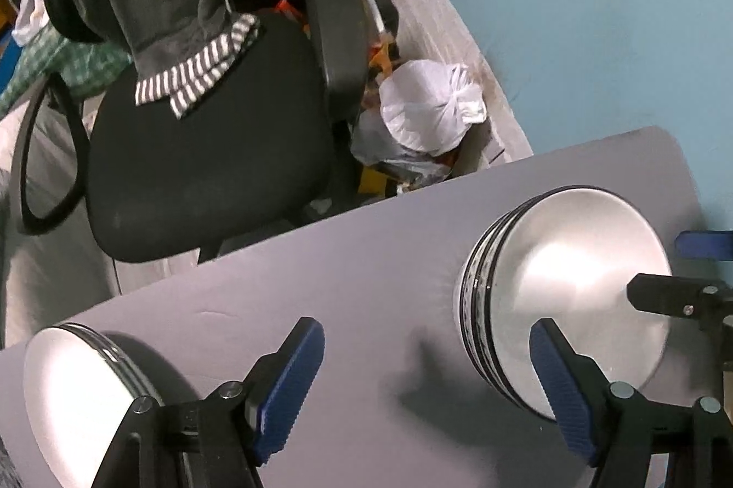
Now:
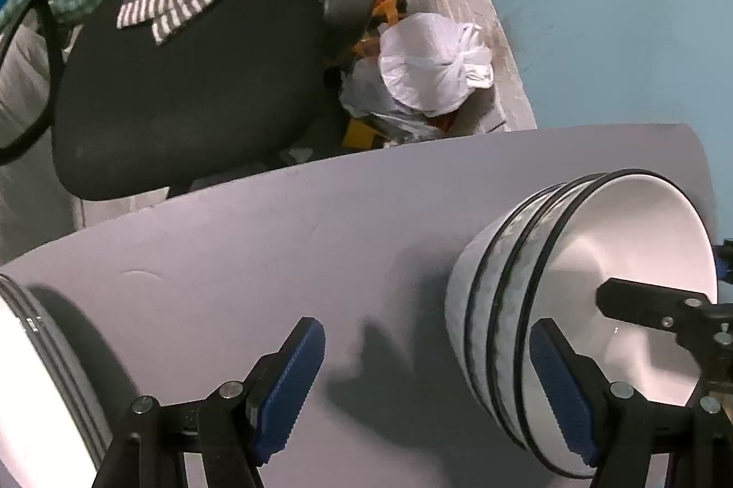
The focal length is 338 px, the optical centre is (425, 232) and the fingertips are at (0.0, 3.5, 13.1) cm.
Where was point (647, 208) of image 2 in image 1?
[591, 218]
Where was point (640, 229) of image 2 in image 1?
[593, 230]
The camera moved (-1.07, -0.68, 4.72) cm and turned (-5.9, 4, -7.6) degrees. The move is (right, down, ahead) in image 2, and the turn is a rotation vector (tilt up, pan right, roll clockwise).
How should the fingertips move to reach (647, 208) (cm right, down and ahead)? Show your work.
In image 1: (591, 218)
Lens distortion: too large to triangulate
Estimated depth ≈ 11.2 cm
Right of the camera ≈ 8.8 cm
Down from the camera ≈ -0.9 cm
From the fingertips = (right, down, depth) − fingertips = (8.8, -0.9, 11.2) − (0.0, 3.5, 13.1) = (8.8, -4.4, -1.9) cm
Would the fingertips close on that exact spot? no
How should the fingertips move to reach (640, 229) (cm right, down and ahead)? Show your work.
In image 1: (593, 230)
Lens distortion: too large to triangulate
Estimated depth ≈ 12.2 cm
Right of the camera ≈ 9.1 cm
Down from the camera ≈ -0.1 cm
From the fingertips = (right, down, depth) − fingertips = (9.1, -0.1, 12.2) − (0.0, 3.5, 13.1) = (9.1, -3.6, -0.9) cm
Would the fingertips close on that exact spot? no
